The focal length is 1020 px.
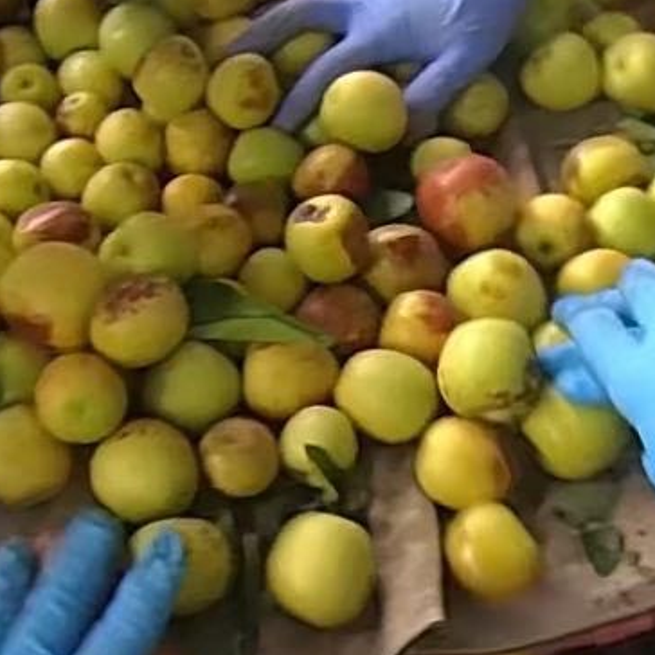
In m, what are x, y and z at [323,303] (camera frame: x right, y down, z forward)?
(-0.002, -0.010, 0.435)

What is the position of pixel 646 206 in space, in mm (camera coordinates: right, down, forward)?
(142, -54, 465)

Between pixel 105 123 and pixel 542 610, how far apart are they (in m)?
0.31

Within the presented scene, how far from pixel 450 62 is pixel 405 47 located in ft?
0.08

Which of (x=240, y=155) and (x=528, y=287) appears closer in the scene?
(x=528, y=287)

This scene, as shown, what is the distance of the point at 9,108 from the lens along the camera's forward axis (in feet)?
1.65

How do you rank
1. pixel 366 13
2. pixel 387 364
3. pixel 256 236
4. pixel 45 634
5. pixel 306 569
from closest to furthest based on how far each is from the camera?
pixel 45 634 → pixel 306 569 → pixel 387 364 → pixel 256 236 → pixel 366 13

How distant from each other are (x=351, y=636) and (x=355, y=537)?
4.0 cm

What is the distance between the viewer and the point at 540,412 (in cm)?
40.0

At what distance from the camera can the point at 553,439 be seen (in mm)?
397

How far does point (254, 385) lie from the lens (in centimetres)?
41.3

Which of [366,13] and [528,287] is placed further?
[366,13]

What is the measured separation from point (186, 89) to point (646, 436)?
0.926 ft

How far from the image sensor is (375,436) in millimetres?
405

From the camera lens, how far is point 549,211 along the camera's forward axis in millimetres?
463

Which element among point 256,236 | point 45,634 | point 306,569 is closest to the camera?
point 45,634

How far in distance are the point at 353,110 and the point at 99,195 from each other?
0.414 ft

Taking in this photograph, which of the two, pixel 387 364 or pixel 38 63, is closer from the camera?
pixel 387 364

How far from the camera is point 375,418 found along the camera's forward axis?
404 mm

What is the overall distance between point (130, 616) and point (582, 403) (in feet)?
0.61

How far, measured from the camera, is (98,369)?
15.22 inches

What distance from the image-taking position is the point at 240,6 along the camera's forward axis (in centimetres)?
53.7

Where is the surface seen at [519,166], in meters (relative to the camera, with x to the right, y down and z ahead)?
(0.096, -0.081, 0.522)
